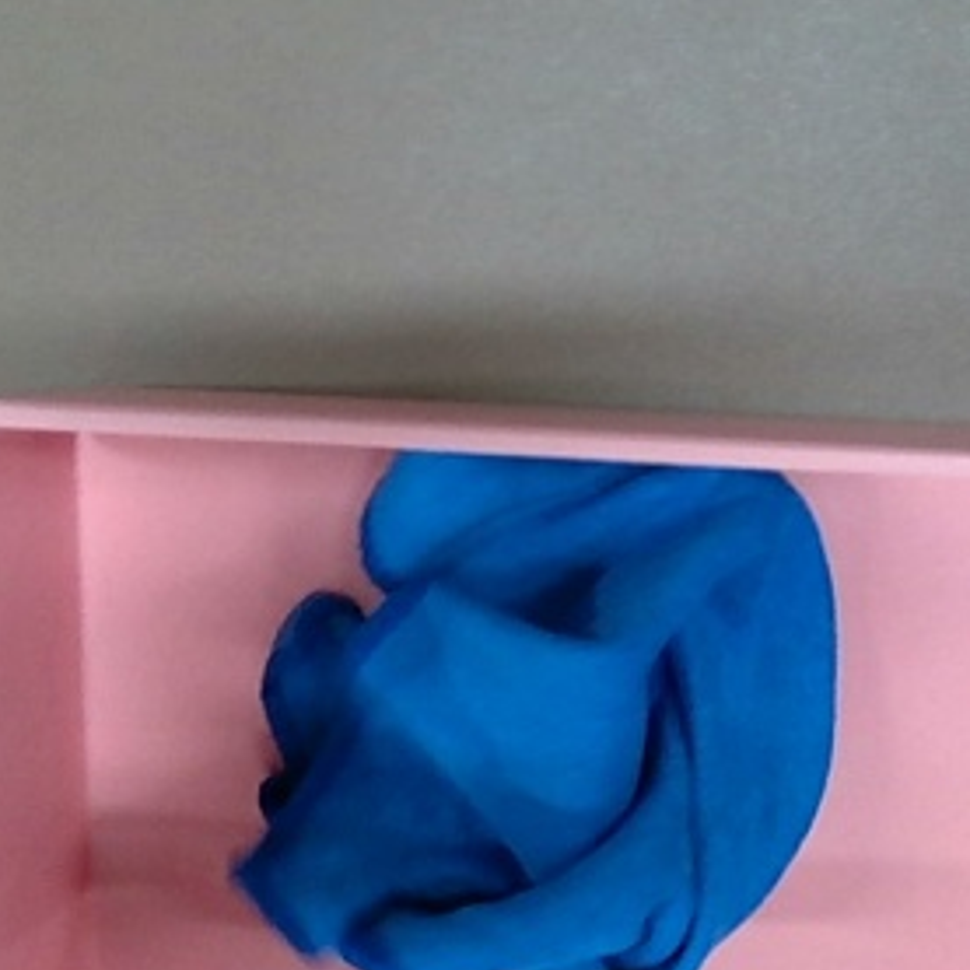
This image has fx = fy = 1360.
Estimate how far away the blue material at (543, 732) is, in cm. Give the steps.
Real size ≈ 13.0 cm
Edge pixels: (269, 717), (832, 748)
Size in pixels = √((832 - 269)² + (748 - 717)²) = 564 px
Depth = focal length × real size / size in pixels = 1360 × 13.0 / 564 = 31.3 cm
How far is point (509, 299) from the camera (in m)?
0.303
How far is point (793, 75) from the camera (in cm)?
28.9
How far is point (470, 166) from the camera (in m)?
0.296
